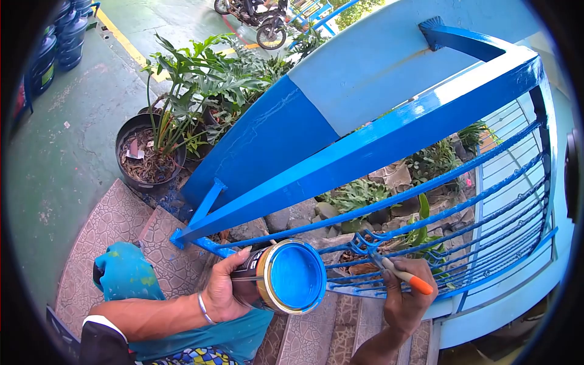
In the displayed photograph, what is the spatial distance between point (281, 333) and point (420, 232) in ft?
2.378

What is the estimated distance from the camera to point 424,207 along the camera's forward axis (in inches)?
27.41

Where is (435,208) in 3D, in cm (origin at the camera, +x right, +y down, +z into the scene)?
(106.5, 23.8, 109.7)

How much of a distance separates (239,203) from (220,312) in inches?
7.83

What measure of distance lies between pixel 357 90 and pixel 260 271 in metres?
0.420

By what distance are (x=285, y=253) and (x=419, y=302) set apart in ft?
0.690

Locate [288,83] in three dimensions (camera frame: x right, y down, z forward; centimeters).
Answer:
(-1.4, -22.9, 42.1)

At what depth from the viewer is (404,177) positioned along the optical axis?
144.6 cm

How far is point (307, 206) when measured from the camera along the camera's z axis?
56.80 inches

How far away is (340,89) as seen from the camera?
0.398m

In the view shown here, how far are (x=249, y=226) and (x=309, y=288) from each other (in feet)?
2.398

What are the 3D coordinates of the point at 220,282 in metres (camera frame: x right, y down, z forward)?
(-0.112, 0.160, 0.234)

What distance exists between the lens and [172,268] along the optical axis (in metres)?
0.600

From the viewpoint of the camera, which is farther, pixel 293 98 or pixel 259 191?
pixel 293 98

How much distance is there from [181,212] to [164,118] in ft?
1.791

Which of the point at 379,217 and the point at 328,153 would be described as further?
the point at 379,217

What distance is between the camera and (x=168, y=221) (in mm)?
676

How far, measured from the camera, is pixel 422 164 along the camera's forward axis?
1.357 meters

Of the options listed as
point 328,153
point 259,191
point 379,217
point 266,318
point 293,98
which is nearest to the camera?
point 328,153

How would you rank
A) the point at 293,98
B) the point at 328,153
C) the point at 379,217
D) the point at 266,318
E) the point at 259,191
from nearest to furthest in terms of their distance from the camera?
the point at 328,153, the point at 259,191, the point at 293,98, the point at 266,318, the point at 379,217

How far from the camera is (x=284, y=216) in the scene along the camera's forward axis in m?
1.112

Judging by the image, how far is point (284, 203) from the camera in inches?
10.72
